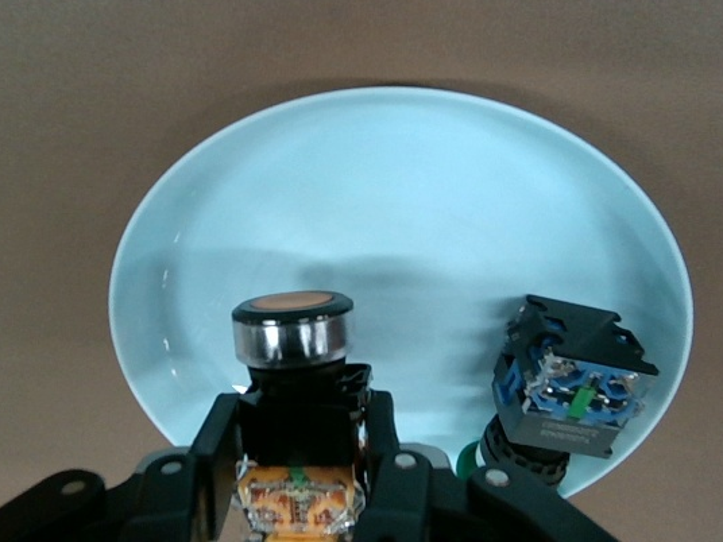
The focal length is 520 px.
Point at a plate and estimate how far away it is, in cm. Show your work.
Pixel: (435, 205)
Edge pixels: (121, 243), (691, 316)
Apparent size = √((691 - 121)² + (316 - 243)²) = 575 px
True size ≈ 16.9 cm
Depth = focal length × true size / apparent size = 520 × 16.9 / 575 = 15.3 cm
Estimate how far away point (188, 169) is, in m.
0.144
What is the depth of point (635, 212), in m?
0.142
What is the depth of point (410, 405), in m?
0.199
